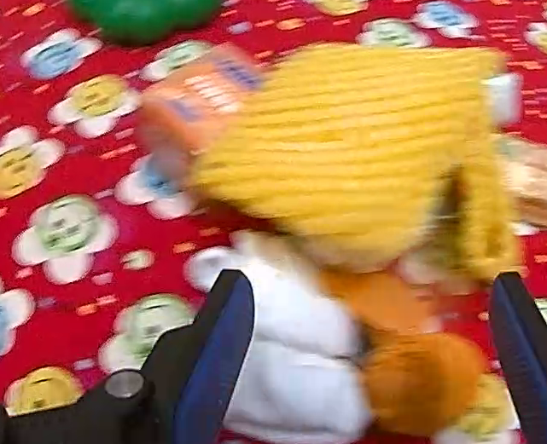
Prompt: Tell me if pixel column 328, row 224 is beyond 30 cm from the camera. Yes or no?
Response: no

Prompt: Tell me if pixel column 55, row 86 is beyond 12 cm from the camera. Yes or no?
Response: yes

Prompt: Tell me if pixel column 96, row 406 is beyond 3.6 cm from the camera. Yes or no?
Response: yes

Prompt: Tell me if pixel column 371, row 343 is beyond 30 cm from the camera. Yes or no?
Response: no

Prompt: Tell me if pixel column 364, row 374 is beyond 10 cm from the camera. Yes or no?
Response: yes

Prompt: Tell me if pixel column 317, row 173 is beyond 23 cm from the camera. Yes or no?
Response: no

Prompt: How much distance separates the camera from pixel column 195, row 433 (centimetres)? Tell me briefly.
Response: Close to 8.2 cm.

